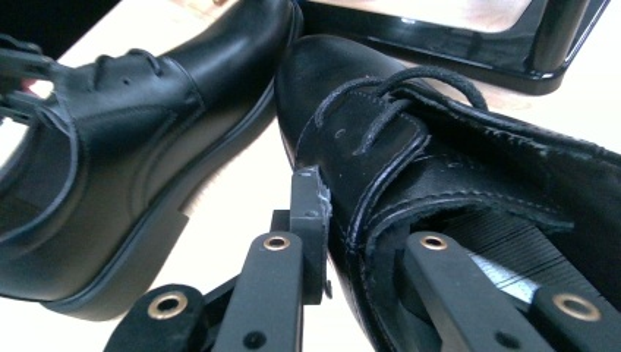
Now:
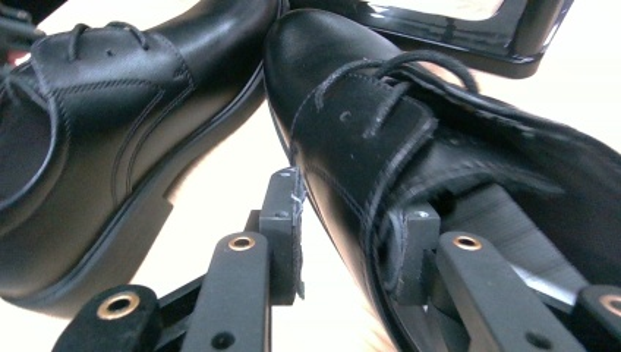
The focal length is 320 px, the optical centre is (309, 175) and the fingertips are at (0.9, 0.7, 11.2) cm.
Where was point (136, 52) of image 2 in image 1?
[150, 78]
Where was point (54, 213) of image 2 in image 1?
[77, 229]
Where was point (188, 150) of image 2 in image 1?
[201, 166]
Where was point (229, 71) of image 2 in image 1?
[240, 90]
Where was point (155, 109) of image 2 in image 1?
[169, 130]
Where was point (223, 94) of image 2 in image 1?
[235, 112]
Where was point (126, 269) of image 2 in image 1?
[145, 277]
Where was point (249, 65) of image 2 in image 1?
[260, 83]
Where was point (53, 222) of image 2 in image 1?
[77, 236]
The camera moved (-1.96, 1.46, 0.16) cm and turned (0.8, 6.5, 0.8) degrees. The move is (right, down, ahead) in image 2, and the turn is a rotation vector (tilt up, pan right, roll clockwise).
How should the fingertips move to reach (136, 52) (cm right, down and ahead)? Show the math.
Same point in image 1: (150, 78)
Lens distortion: small
With the camera's turn undone = (150, 78) rotated by (-0.8, -6.5, -0.8) degrees = (101, 79)
Shift in x = 101 - 136 = -35 px
Pixels from centre = 101 - 309 = -208 px
Depth = (focal length × move right - pixels from centre × move ahead) / shift = (320 × (-1.96) - (-208) × 0.16) / (-35) = (-627.2 - (-33.28)) / (-35) = -593.92 / (-35) = 17.0 cm
Right of the camera = (x - centre x) × depth / focal length = (136 - 309) × 17.0 / 320 = -9.2 cm
Down from the camera = (y - centre y) × depth / focal length = (52 - 175) × 17.0 / 320 = -6.5 cm
Offset = (right, down, depth) - fingertips = (-9.2, -6.5, 17.0) - (0.9, 0.7, 11.2) = (-10.1, -7.2, 5.8) cm
Between the fingers? no
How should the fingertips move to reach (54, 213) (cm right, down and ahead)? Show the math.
Same point in image 1: (77, 229)
Lens distortion: small
With the camera's turn undone = (77, 229) rotated by (-0.8, -6.5, -0.8) degrees = (17, 243)
Shift in x = 17 - 54 = -37 px
Pixels from centre = 17 - 309 = -292 px
Depth = (focal length × move right - pixels from centre × move ahead) / shift = (320 × (-1.96) - (-292) × 0.16) / (-37) = (-627.2 - (-46.72)) / (-37) = -580.48 / (-37) = 15.7 cm
Right of the camera ≈ -12.7 cm
Down from the camera ≈ 1.9 cm
Offset = (right, down, depth) - fingertips = (-12.7, 1.9, 15.7) - (0.9, 0.7, 11.2) = (-13.6, 1.2, 4.5) cm
Between the fingers? no
